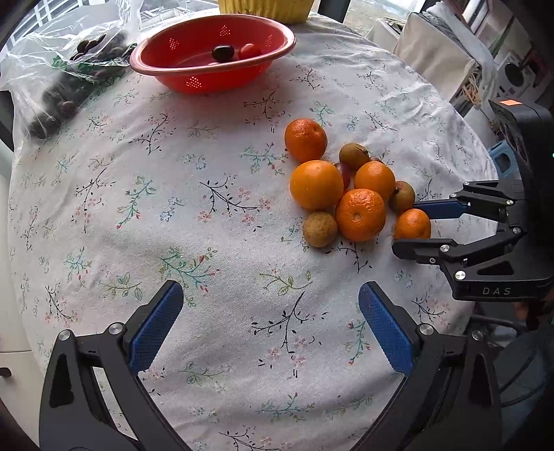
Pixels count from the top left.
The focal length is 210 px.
The estimated width of the small tan fruit at column 320, row 229 is twenty-five millimetres.
The distance separating the small tan fruit at column 320, row 229 and the red colander bowl at column 176, row 55 is roughly three hundred one millimetres.
